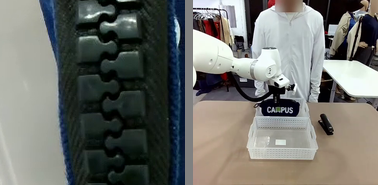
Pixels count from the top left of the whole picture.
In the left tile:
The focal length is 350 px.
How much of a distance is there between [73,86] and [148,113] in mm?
15

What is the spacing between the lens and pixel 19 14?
199mm

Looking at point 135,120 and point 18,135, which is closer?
point 135,120

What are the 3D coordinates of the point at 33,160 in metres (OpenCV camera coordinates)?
(-0.038, 0.043, 0.217)

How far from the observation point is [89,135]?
0.217 feet

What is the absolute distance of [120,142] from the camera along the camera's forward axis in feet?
0.213

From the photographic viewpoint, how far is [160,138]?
0.066 meters

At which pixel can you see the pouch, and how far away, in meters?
[114, 117], 0.064 meters

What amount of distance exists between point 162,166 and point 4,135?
16.6cm

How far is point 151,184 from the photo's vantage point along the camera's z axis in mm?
66

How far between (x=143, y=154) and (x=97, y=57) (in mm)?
20

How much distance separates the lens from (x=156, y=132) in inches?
2.57

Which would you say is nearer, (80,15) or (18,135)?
(80,15)

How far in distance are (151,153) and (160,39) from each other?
2.2cm

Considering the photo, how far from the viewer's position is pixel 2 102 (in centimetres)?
21.3

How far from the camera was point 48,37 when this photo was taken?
0.198m

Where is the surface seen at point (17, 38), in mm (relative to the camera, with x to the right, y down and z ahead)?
(-44, -32, 202)
